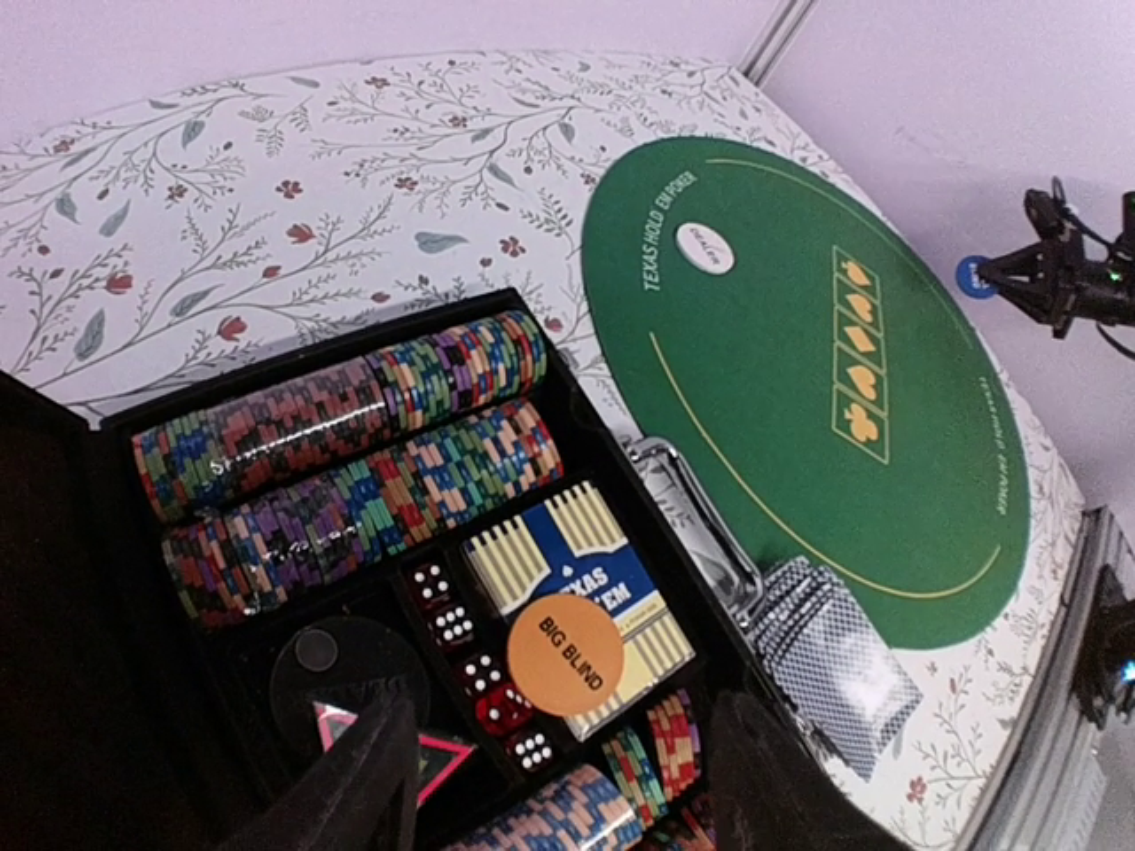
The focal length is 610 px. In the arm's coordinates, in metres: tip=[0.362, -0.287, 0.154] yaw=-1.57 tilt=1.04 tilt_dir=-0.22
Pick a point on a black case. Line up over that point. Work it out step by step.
Black case: at (144, 743)
Going straight down, the gripper lands at: (439, 735)
Error right in the picture ≈ -0.100 m
Error up in the picture ≈ -0.019 m
Picture right, in the arm's axes = (cos(yaw), sin(yaw)) = (cos(-1.57), sin(-1.57)) = (0.001, -1.000)
Picture up, in the arm's axes = (-sin(yaw), cos(yaw)) = (1.000, 0.001)
Move = error right × picture right + error up × picture up = -0.100 × (0.001, -1.000) + (-0.019) × (1.000, 0.001) = (-0.019, 0.100) m
New position = tip + move = (0.362, -0.287) + (-0.019, 0.100) = (0.343, -0.187) m
Length of the move = √((-0.019)² + 0.100²) = 0.102 m
Already lined up (within 0.02 m)? 0.102 ≥ 0.02, so no
